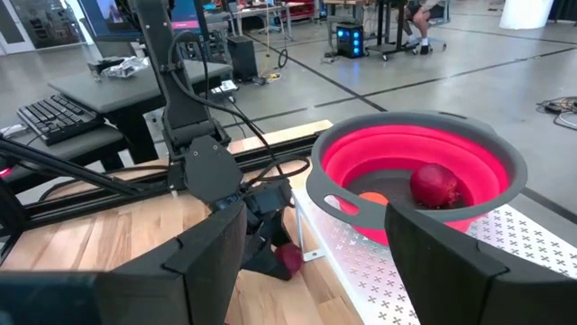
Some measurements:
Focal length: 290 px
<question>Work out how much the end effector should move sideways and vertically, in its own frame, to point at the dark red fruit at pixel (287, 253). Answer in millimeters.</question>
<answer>13 mm left and 228 mm down</answer>
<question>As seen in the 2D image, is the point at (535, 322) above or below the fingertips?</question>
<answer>below</answer>
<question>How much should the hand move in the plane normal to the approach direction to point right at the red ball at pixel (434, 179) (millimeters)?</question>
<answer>155 mm right and 79 mm down</answer>
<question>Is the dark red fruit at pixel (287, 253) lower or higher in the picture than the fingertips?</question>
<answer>lower</answer>
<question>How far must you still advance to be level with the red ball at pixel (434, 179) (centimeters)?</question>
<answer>20.9 cm</answer>
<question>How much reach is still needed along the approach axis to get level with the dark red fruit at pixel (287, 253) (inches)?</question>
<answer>10.6 in</answer>
